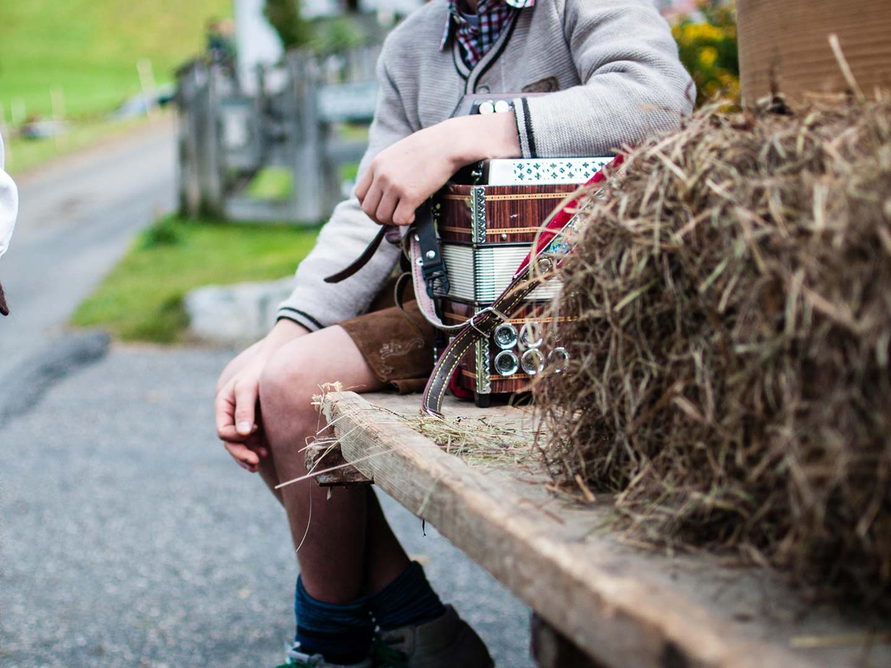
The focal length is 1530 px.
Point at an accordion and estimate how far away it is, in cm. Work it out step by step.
Pixel: (494, 259)
Edges: (487, 404), (513, 159)
Size in the image = √((513 − 487)² + (404 − 159)²) = 246 px
Actual size ≈ 31.0 cm
Depth = focal length × actual size / size in the image = 1530 × 31.0 / 246 = 192.8 cm
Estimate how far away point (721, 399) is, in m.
1.449
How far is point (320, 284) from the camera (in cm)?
224.3
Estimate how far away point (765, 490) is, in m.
1.417
